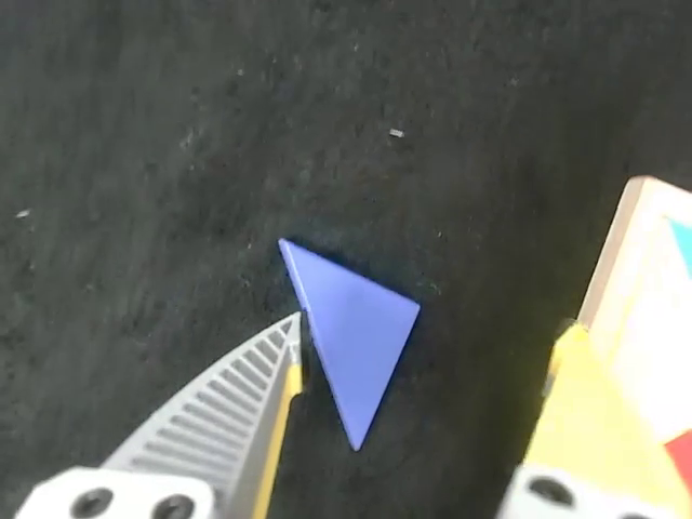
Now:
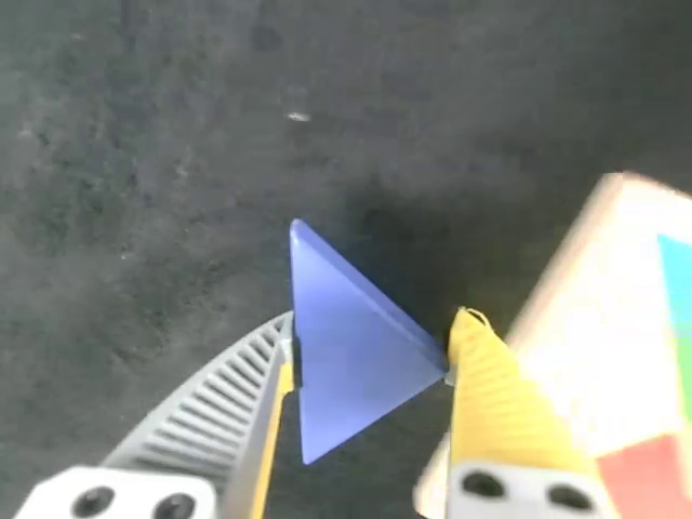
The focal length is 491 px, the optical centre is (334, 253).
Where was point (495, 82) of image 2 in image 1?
[540, 113]
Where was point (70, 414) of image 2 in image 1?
hidden
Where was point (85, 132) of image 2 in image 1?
[237, 146]
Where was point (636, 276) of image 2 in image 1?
[666, 260]
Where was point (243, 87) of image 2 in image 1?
[361, 114]
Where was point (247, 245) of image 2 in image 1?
[354, 242]
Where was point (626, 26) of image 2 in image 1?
[623, 77]
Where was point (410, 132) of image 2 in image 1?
[482, 149]
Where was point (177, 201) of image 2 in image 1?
[302, 203]
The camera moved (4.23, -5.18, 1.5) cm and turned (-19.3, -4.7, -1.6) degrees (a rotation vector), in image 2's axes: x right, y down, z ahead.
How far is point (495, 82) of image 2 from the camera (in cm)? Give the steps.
In image 1: (540, 113)
Lens distortion: small
With the camera's turn undone = (540, 113) rotated by (19.3, 4.7, 1.6) degrees = (640, -97)
Disparity in y = -97 - 82 = -179 px
Pixels from centre = -97 - 253 = -350 px
Depth = (focal length · move down - pixels from centre · move ahead) / disparity = (491 · (-5.18) - (-350) · 1.5) / (-179) = (-2543.38 - (-525)) / (-179) = -2018.38 / (-179) = 11.3 cm
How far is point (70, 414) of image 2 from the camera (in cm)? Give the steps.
In image 1: hidden, so can't triangulate
Depth by eye ≈ 14.9 cm
